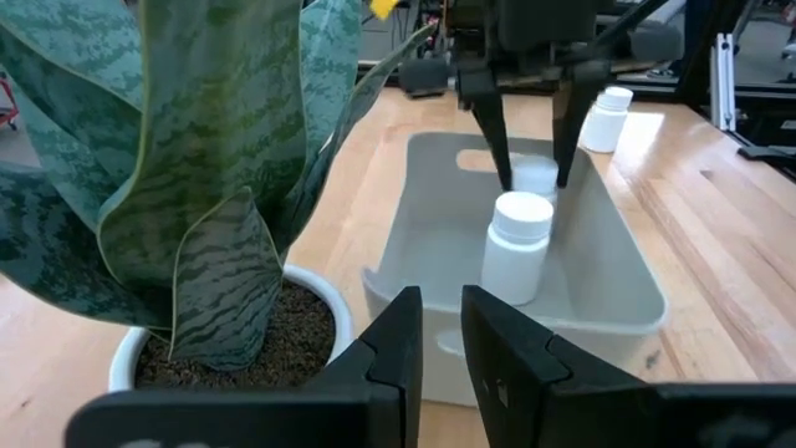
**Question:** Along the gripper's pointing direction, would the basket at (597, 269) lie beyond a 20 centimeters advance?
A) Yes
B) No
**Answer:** B) No

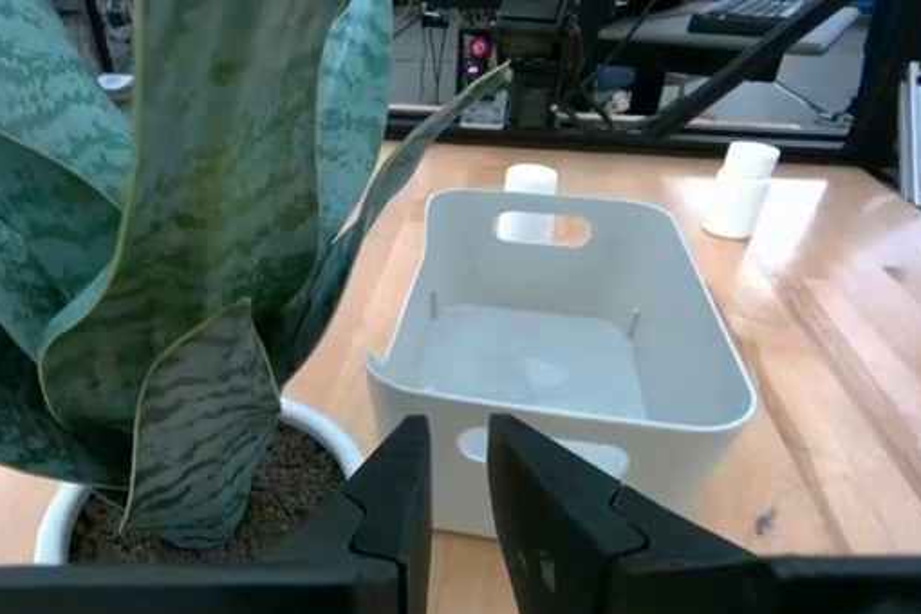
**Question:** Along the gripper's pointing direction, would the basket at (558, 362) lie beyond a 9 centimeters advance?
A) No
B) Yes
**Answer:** B) Yes

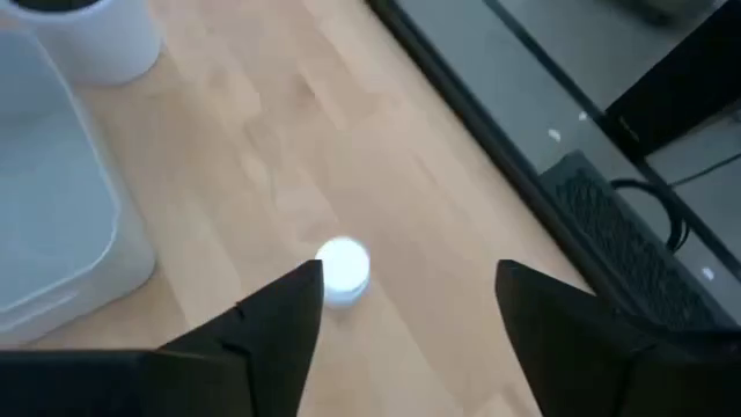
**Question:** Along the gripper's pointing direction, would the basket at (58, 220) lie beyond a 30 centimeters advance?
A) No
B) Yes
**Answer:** A) No

